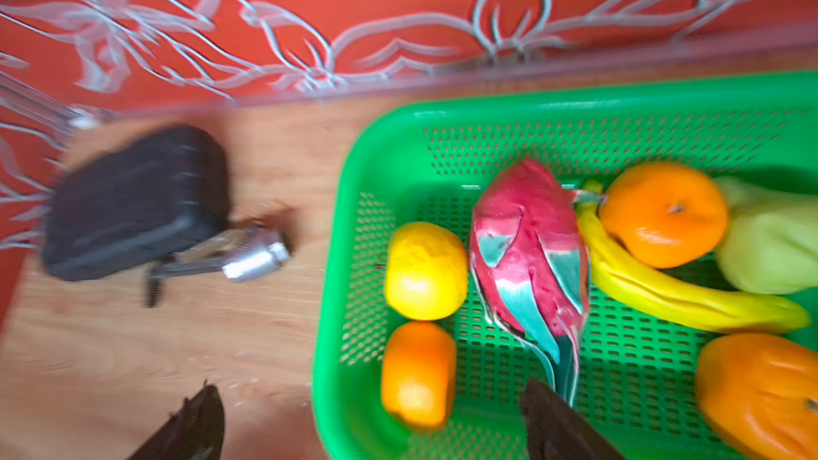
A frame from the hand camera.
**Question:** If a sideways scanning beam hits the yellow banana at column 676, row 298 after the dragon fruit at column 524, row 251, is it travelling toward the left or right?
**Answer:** right

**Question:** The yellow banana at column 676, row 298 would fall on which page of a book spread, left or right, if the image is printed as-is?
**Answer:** right

